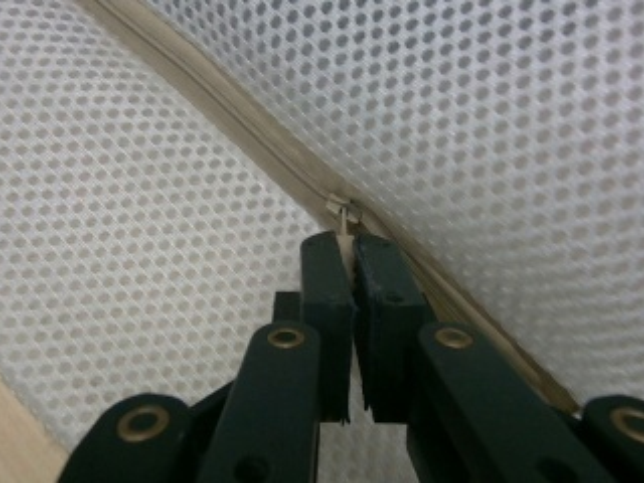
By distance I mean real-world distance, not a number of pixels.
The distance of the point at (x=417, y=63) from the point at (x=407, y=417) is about 76 mm.
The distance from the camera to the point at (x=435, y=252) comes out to 110 mm.
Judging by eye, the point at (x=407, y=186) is 106 mm from the camera.
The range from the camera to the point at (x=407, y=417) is 78 mm.
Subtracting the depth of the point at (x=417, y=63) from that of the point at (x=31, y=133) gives 45 mm.
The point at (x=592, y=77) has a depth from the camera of 91 mm.
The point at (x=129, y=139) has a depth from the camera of 142 mm.
